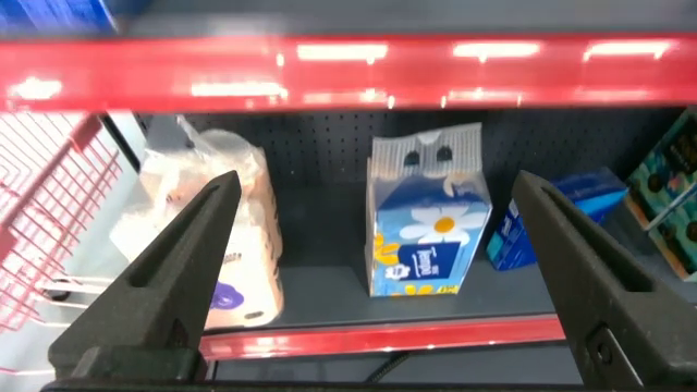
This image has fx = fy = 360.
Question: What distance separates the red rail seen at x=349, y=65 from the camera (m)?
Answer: 0.206m

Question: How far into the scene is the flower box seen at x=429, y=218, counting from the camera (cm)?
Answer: 41.1cm

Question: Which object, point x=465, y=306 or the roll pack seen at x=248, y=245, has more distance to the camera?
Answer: point x=465, y=306

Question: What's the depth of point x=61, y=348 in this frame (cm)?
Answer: 6.4cm

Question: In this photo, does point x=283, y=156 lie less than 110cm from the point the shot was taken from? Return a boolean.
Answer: true

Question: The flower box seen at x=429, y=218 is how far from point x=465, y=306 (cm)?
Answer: 20.4cm

